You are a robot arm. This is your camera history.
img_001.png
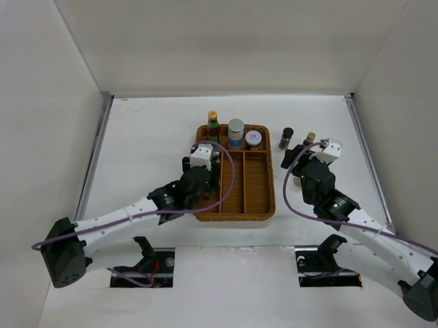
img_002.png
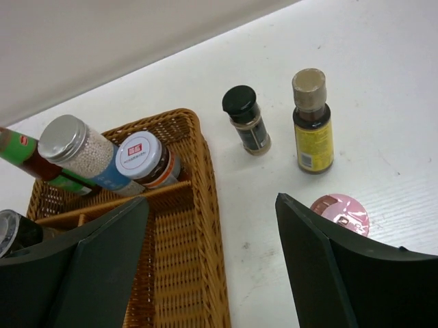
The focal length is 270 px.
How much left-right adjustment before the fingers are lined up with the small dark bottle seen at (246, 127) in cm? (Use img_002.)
Right 3.8 centimeters.
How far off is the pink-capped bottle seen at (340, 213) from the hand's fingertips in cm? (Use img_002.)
Approximately 12.2 centimeters.
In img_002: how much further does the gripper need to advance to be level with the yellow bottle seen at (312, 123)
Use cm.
Approximately 11.7 centimeters.
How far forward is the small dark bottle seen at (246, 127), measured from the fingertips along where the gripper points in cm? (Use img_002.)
Approximately 16.7 centimeters.
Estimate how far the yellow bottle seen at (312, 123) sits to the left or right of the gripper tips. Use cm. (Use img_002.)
Right 9.6 centimeters.
